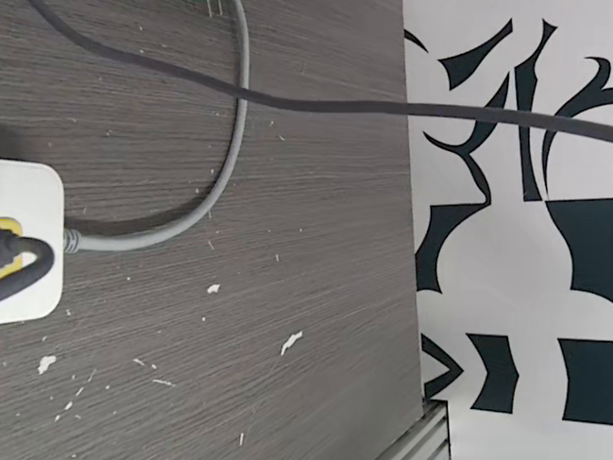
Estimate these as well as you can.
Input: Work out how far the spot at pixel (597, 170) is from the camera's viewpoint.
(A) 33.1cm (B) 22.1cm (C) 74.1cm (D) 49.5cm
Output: C
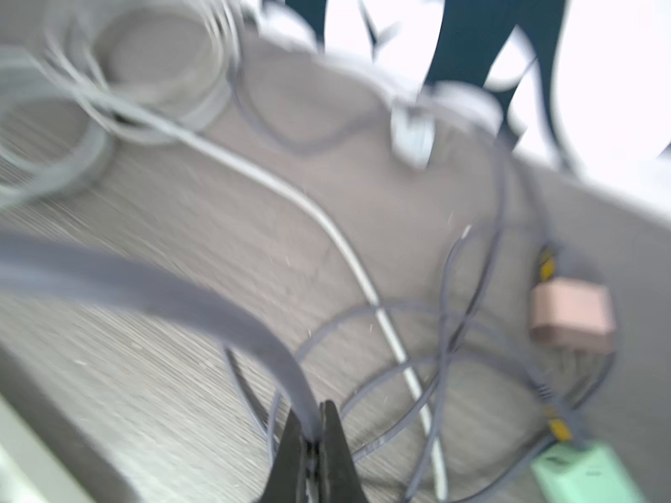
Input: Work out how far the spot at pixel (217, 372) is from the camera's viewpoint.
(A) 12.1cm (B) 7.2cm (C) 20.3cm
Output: C
